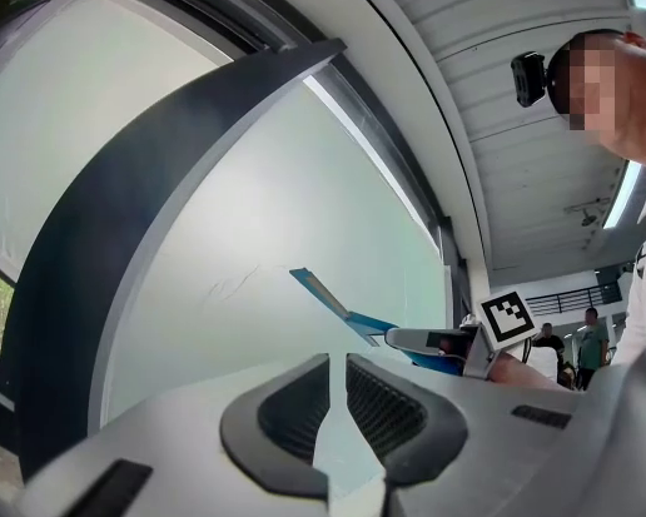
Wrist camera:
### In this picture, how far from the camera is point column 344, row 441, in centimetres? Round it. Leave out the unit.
37

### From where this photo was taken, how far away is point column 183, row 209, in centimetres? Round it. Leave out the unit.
26

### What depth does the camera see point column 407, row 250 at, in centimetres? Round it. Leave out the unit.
86

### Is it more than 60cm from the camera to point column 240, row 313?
no

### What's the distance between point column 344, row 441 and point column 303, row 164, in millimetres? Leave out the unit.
735

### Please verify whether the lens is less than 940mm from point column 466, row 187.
no

